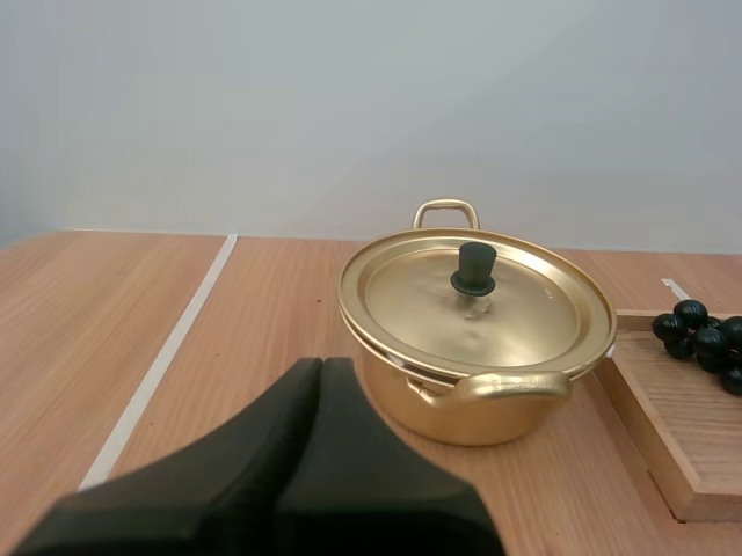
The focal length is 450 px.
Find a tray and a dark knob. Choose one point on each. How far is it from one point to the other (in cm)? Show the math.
Tray: at (681, 422), depth ≈ 28.4 cm
Dark knob: at (472, 278), depth ≈ 27.4 cm
Difference in the image plane ≈ 16.4 cm
Depth difference = 28.4 - 27.4 = 1.0 cm
Straight-line distance = √(difference in the image plane² + depth difference²) = √(16.4² + 1.0²) = 16.4 cm
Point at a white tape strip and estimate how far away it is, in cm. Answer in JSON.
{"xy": [109, 454], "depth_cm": 25.7}
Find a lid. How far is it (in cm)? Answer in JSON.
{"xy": [421, 294], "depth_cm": 28.1}
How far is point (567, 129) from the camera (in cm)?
43.1
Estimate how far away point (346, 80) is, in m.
0.410
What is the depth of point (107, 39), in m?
0.391
